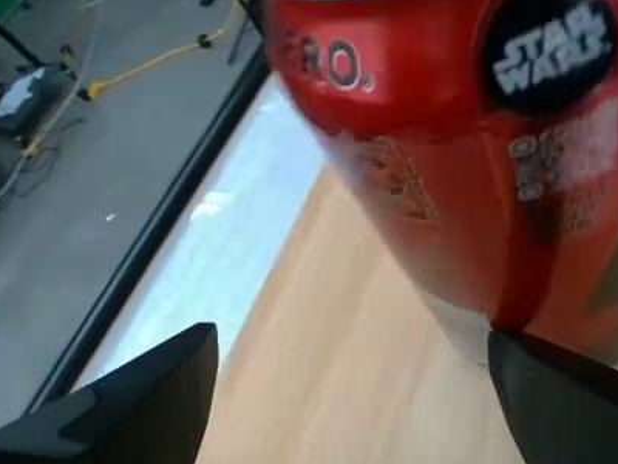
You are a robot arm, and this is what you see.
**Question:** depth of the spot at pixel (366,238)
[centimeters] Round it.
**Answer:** The distance between the lens and the spot at pixel (366,238) is 19 centimeters.

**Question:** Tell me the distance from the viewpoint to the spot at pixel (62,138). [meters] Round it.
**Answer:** From where the picture was taken, the spot at pixel (62,138) is about 2.65 meters away.

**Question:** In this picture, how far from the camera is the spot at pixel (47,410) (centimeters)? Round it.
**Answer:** The distance between the lens and the spot at pixel (47,410) is 7 centimeters.

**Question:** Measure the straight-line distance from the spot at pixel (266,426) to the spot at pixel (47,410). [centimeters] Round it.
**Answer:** The actual distance between the spot at pixel (266,426) and the spot at pixel (47,410) is close to 11 centimeters.

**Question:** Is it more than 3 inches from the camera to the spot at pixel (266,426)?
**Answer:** yes

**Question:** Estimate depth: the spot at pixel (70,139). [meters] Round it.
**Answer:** The spot at pixel (70,139) lies at roughly 2.59 meters from the camera.

